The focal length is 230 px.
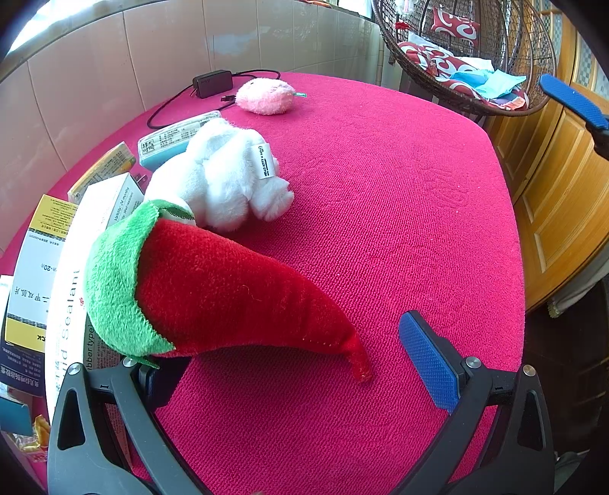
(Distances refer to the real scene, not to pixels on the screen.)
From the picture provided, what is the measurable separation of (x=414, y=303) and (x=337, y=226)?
0.070 metres

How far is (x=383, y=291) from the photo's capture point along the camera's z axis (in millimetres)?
126

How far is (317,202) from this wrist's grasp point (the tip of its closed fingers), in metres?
0.079

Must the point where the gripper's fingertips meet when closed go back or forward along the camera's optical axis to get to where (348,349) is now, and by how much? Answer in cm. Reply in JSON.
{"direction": "back", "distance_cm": 3.4}

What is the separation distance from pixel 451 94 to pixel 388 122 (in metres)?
0.776

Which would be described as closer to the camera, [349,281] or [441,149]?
[349,281]

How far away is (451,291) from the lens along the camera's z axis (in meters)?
0.124

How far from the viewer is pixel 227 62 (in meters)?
0.448

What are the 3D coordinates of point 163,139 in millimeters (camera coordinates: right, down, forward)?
(-113, -90, 153)

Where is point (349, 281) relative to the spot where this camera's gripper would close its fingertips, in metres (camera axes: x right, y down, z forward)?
(0.028, -0.017, 0.000)

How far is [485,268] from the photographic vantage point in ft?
0.432

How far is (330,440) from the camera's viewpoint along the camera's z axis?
8.2cm

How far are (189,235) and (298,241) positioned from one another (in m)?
0.089

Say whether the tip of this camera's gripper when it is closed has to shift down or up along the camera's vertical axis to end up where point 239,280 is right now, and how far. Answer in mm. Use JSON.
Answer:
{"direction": "up", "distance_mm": 25}

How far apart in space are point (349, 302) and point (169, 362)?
9.4 centimetres

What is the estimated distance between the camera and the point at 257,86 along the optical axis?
0.769 feet

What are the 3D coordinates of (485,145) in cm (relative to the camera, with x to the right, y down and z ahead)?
(26.8, -15.2, 23.8)

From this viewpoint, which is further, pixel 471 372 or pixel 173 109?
pixel 173 109

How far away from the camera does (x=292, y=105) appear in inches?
11.04

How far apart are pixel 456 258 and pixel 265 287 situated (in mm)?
135

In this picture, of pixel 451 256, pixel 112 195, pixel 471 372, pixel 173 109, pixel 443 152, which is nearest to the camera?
pixel 471 372

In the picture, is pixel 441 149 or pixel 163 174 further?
pixel 441 149

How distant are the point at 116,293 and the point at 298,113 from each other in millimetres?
288

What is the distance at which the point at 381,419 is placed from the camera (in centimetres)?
8.7

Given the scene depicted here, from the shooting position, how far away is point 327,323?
0.305 feet

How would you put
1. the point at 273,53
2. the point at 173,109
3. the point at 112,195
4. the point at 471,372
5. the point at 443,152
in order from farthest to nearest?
the point at 273,53 > the point at 173,109 > the point at 443,152 > the point at 112,195 > the point at 471,372

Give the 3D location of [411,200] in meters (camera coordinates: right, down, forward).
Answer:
(0.088, -0.040, 0.170)
